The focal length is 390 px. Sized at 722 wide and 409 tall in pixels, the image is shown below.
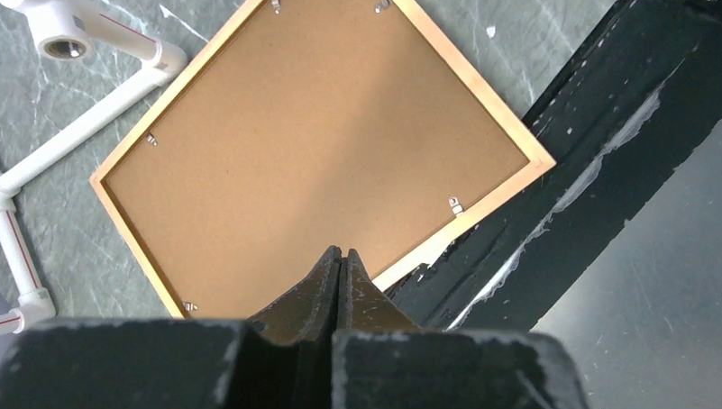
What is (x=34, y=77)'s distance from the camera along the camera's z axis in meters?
0.549

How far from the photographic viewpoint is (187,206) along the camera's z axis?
0.475 meters

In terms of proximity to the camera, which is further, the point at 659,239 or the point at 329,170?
the point at 329,170

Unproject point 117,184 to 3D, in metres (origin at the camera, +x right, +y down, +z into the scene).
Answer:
(-0.319, -0.027, 0.505)

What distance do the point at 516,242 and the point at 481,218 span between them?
42mm

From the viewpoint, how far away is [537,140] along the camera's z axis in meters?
0.355

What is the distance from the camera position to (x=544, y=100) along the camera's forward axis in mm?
353

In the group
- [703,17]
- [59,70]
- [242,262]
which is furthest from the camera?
[59,70]

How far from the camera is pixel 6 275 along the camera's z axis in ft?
1.917

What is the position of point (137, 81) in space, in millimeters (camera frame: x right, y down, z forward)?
(-266, -146, 460)

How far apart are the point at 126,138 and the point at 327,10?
29.5cm

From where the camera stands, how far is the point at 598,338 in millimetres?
343

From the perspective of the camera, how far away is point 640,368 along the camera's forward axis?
13.15 inches

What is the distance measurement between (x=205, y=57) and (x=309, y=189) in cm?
19.6

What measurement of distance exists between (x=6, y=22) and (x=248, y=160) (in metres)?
0.456

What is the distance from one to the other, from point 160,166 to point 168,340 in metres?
0.511

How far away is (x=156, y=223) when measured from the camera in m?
0.489

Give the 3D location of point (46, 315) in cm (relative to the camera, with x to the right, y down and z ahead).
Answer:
(-44.2, 15.6, 53.6)

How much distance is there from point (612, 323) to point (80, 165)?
65.5cm

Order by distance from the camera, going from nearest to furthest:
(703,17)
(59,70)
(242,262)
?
(703,17)
(242,262)
(59,70)

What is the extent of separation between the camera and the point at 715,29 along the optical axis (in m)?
0.310

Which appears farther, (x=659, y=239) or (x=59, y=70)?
(x=59, y=70)

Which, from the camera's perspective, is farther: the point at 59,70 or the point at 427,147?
the point at 59,70
